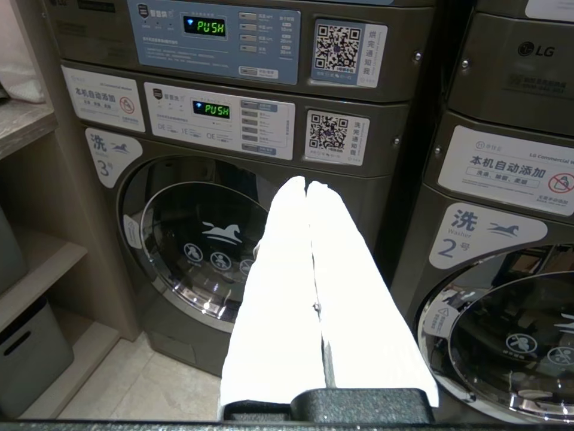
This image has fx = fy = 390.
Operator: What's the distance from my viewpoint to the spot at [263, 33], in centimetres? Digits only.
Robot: 57.6
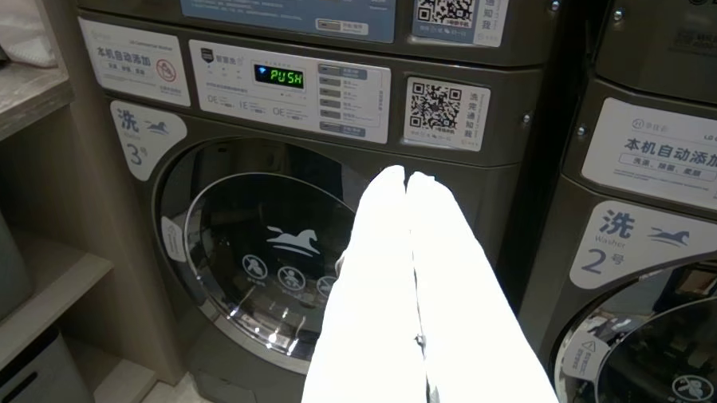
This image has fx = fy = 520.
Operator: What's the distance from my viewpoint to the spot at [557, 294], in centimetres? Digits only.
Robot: 74.7
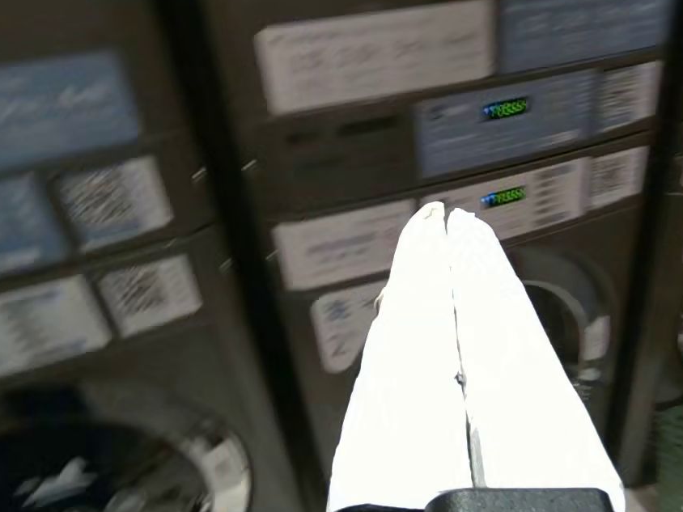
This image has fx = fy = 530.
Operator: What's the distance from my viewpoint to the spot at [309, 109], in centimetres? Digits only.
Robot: 64.7
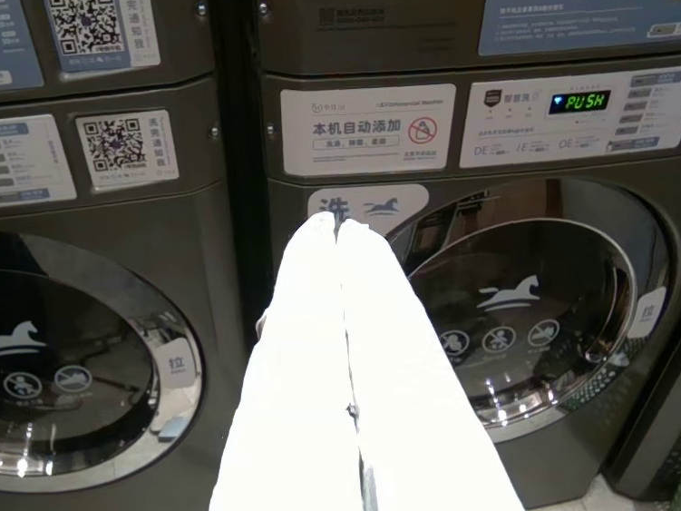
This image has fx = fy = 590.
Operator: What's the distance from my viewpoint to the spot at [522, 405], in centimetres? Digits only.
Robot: 106.2
